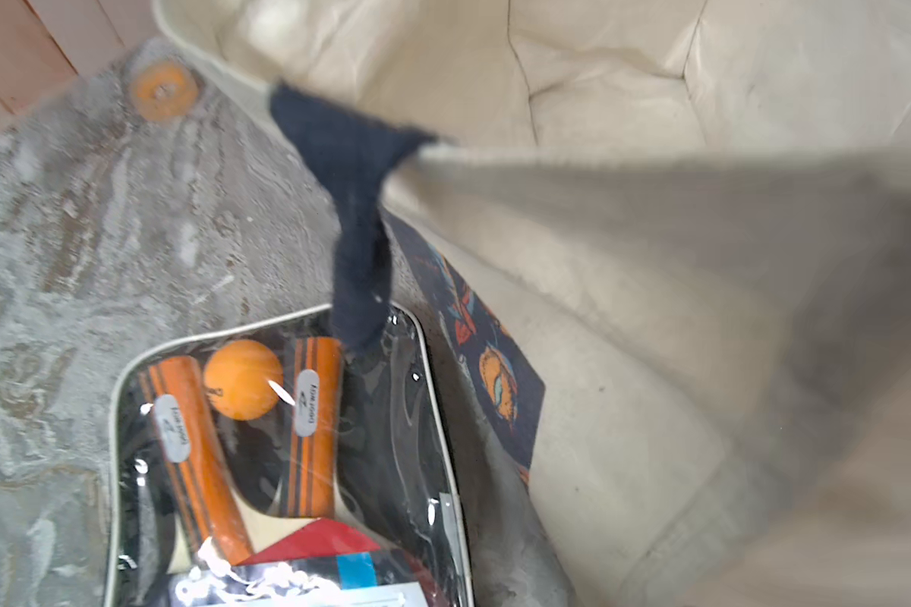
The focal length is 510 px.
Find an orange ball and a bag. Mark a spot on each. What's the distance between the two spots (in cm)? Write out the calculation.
Orange ball: at (243, 369), depth ~ 26.6 cm
Bag: at (789, 87), depth ~ 26.2 cm
Offset in the image plane ~ 31.4 cm
Depth offset = 26.6 - 26.2 = 0.4 cm
Total distance = sqrt(offset in the image plane**2 + depth offset**2) = sqrt(31.4**2 + 0.4**2) = 31.4 cm
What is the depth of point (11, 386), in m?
0.310
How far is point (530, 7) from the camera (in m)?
0.286
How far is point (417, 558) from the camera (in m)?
0.238
